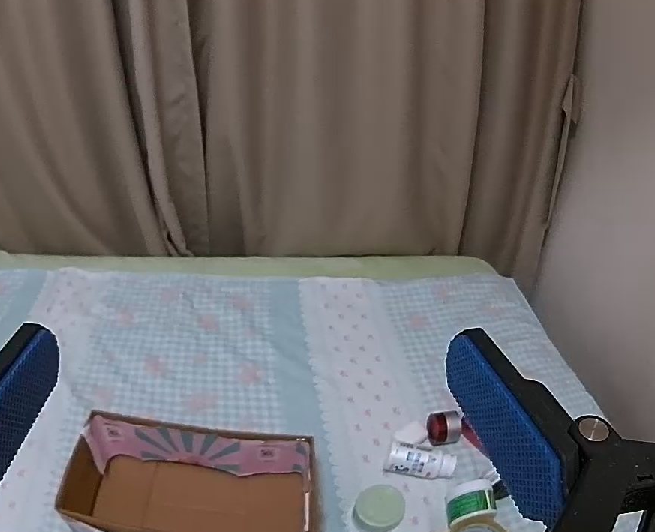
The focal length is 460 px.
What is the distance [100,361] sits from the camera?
756mm

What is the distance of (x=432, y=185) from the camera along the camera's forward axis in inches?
42.23

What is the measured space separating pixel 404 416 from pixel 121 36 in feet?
2.935

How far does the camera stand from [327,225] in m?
1.060

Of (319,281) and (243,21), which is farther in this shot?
(319,281)

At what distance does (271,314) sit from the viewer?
3.006ft

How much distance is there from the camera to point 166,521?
0.539 m

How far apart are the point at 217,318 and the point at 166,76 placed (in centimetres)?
51.4

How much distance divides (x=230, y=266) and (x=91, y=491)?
0.609 metres

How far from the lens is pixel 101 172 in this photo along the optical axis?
37.22 inches

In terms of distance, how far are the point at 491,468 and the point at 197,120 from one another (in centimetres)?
90.2

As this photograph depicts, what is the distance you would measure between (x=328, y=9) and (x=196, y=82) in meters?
0.327

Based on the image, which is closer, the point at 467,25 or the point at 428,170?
the point at 467,25

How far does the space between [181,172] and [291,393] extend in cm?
57.6

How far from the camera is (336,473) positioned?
2.124 ft

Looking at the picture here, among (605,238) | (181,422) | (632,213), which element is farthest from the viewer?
(605,238)

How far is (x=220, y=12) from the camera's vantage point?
798 mm

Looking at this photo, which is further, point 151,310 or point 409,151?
point 409,151

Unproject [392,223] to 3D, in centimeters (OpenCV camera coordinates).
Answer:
(15.4, -9.6, 107.5)

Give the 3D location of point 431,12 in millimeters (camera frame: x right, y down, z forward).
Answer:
(232, -511, 837)

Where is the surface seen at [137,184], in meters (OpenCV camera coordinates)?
(-0.419, -0.176, 0.952)

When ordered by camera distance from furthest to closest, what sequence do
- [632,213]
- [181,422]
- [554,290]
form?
[554,290]
[632,213]
[181,422]

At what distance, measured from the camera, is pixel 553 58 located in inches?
35.83
